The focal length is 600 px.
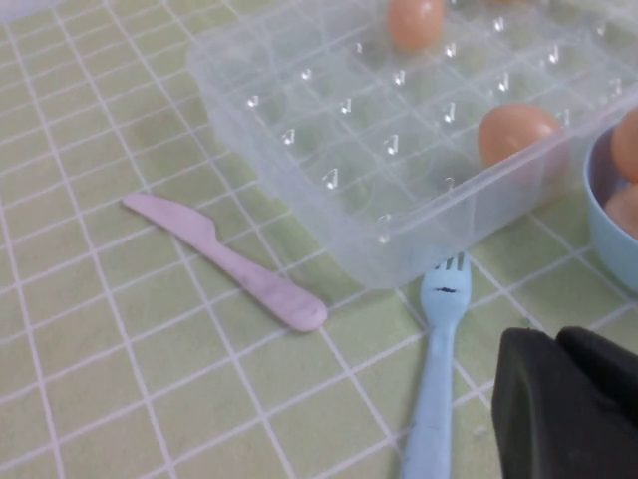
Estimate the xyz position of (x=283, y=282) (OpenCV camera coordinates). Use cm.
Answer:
(-2.1, 2.1, 34.2)

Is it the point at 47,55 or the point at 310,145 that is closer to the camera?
the point at 310,145

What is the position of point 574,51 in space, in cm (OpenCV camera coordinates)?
(18.8, -14.4, 45.3)

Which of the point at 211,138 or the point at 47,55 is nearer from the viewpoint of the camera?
the point at 211,138

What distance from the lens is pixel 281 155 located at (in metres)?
0.34

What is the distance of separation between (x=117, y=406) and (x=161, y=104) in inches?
10.39

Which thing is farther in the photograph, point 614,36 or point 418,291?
point 614,36

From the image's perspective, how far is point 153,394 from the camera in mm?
313

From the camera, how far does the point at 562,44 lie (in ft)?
1.51

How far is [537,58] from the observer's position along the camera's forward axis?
1.488 ft

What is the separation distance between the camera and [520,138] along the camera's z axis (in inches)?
13.42

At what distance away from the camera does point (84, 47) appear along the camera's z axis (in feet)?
1.84

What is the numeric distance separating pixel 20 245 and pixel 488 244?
29.7 cm

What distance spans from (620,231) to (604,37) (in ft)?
0.79

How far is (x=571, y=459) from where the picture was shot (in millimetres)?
70

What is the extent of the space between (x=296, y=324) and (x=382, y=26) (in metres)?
0.28

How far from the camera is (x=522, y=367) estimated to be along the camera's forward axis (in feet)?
0.32
